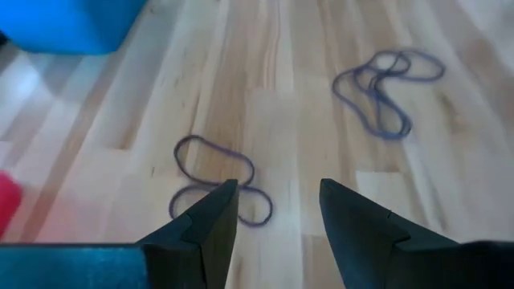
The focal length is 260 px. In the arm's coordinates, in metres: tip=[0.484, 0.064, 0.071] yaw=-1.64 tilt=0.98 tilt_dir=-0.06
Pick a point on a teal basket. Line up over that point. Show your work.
Teal basket: at (69, 22)
Going straight down, the gripper lands at: (277, 243)
Error right in the image ~ -0.186 m
Error up in the image ~ 0.188 m
Image right, in the arm's axes = (cos(yaw), sin(yaw)) = (cos(-1.64), sin(-1.64)) = (-0.069, -0.998)
Image up, in the arm's axes = (-sin(yaw), cos(yaw)) = (0.998, -0.069)
Move = error right * image right + error up * image up = -0.186 * (-0.069, -0.998) + 0.188 * (0.998, -0.069) = (0.200, 0.173) m
Target = tip + move = (0.484, 0.064) + (0.200, 0.173) = (0.684, 0.237) m
Length of the move = sqrt(0.200**2 + 0.173**2) = 0.264 m
Lined up to begin with (within 0.02 m)? 0.264 >= 0.02, so no
